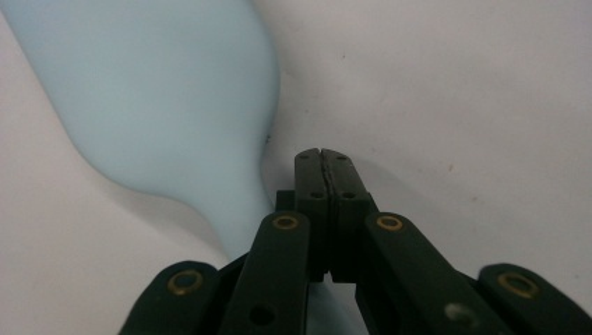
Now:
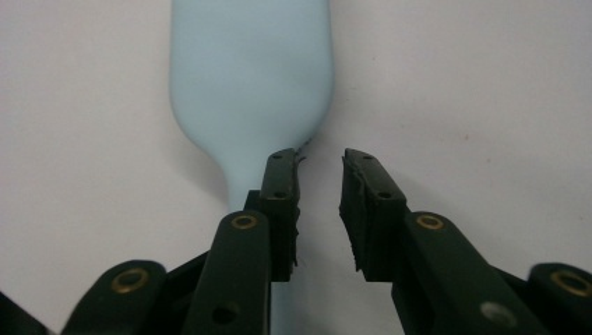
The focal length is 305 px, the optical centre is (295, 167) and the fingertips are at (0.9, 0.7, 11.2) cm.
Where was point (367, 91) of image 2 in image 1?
[333, 100]
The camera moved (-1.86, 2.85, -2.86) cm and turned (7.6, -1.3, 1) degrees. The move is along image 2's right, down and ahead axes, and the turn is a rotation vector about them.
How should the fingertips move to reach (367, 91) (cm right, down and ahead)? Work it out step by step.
Match in image 1: (333, 100)
Lens distortion: small
Without the rotation = (333, 100) rotated by (-7.6, 1.3, -1) degrees = (338, 141)
Disparity in y = 141 - 91 = 50 px
Pixels from centre = 141 - 167 = -26 px
Depth = (focal length · move down - pixels from centre · move ahead) / disparity = (305 · 2.85 - (-26) · (-2.86)) / 50 = (869.25 - 74.36) / 50 = 794.89 / 50 = 15.9 cm
Right of the camera = (x - centre x) · depth / focal length = (367 - 295) · 15.9 / 305 = 3.8 cm
Down from the camera = (y - centre y) · depth / focal length = (91 - 167) · 15.9 / 305 = -4.0 cm
Offset = (right, down, depth) - fingertips = (3.8, -4.0, 15.9) - (0.9, 0.7, 11.2) = (2.9, -4.7, 4.7) cm
Would closing now pinch that exact spot? no
